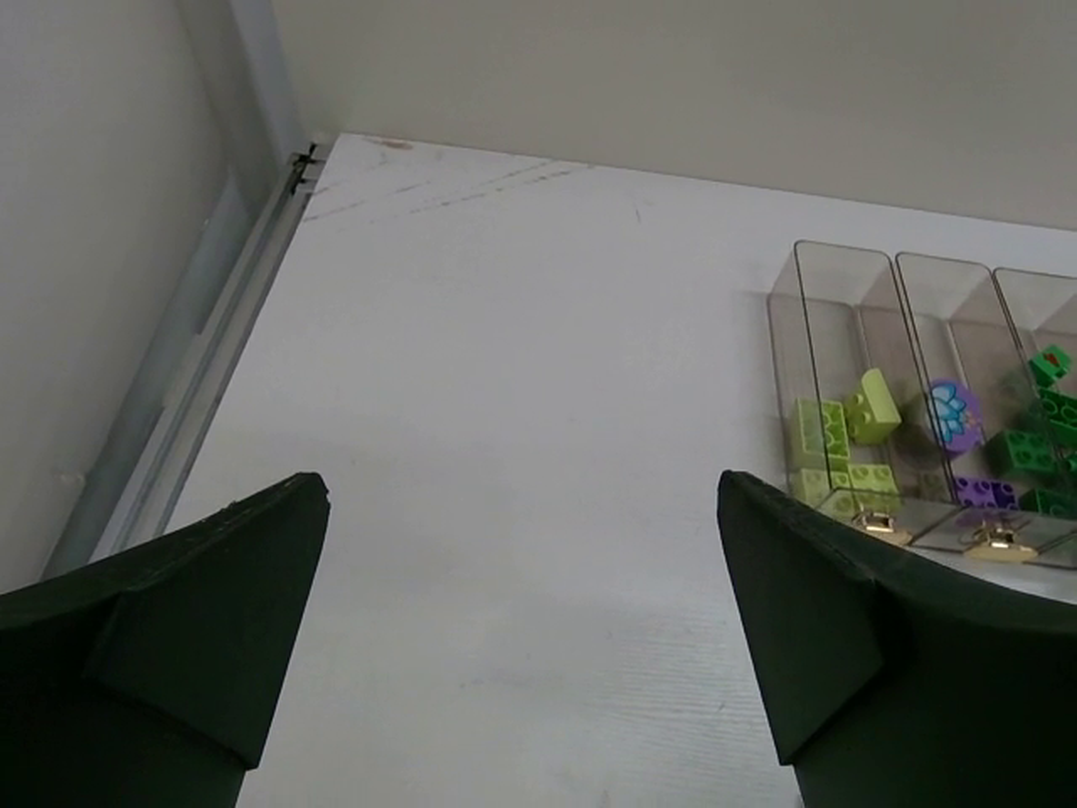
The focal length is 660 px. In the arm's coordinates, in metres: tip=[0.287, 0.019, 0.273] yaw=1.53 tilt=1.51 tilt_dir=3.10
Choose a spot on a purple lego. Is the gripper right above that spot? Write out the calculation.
Purple lego: pixel (954, 416)
Spot straight below the gripper: (493, 718)
Offset right in the image ~ 0.320 m
Offset up in the image ~ 0.195 m
Image right, in the arm's axes = (cos(yaw), sin(yaw)) = (cos(1.53), sin(1.53)) = (0.041, 0.999)
Image up, in the arm's axes = (-sin(yaw), cos(yaw)) = (-0.999, 0.041)
Move = offset right * image right + offset up * image up = 0.320 * (0.041, 0.999) + 0.195 * (-0.999, 0.041) = (-0.182, 0.328) m
Target = tip + move = (0.287, 0.019) + (-0.182, 0.328) = (0.105, 0.347) m
Distance to move = sqrt((-0.182)**2 + 0.328**2) = 0.375 m
Lined up (within 0.02 m)? 0.375 >= 0.02, so no
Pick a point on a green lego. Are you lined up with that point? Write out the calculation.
Green lego: pixel (872, 416)
Spot straight below the gripper: (493, 718)
Offset right in the image ~ 0.260 m
Offset up in the image ~ 0.195 m
Image right, in the arm's axes = (cos(yaw), sin(yaw)) = (cos(1.53), sin(1.53)) = (0.041, 0.999)
Image up, in the arm's axes = (-sin(yaw), cos(yaw)) = (-0.999, 0.041)
Move = offset right * image right + offset up * image up = 0.260 * (0.041, 0.999) + 0.195 * (-0.999, 0.041) = (-0.184, 0.268) m
Target = tip + move = (0.287, 0.019) + (-0.184, 0.268) = (0.103, 0.287) m
Distance to move = sqrt((-0.184)**2 + 0.268**2) = 0.325 m
Lined up (within 0.02 m)? 0.325 >= 0.02, so no
